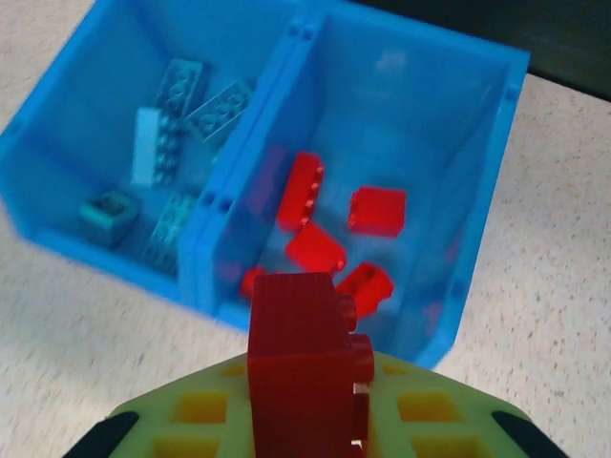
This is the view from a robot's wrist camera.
[INFO] distance camera to the red brick at 305,366: 6.8 cm
[INFO] distance camera to the spot at pixel 50,432: 29.0 cm
[INFO] distance camera to the spot at pixel 54,203: 28.6 cm
[INFO] distance camera to the spot at pixel 170,311: 31.5 cm
[INFO] distance camera to the spot at pixel 520,55: 24.6 cm
[INFO] distance camera to the spot at pixel 100,108: 29.7 cm
[INFO] the spot at pixel 409,110 distance from viewpoint: 32.4 cm
[INFO] distance from the spot at pixel 409,110 to the red brick at 305,366: 30.1 cm
